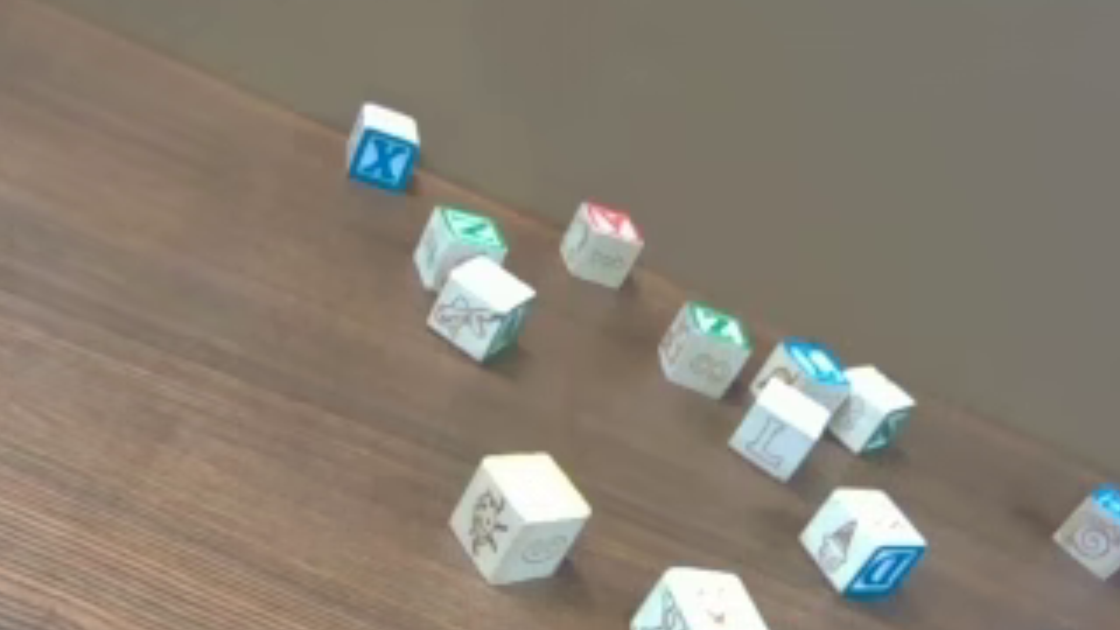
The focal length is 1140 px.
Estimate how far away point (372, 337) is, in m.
0.463
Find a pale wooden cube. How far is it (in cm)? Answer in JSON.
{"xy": [519, 516], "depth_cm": 36.1}
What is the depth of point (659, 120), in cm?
60.1
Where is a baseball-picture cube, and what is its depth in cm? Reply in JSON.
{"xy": [698, 628], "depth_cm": 35.1}
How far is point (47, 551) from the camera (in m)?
0.308
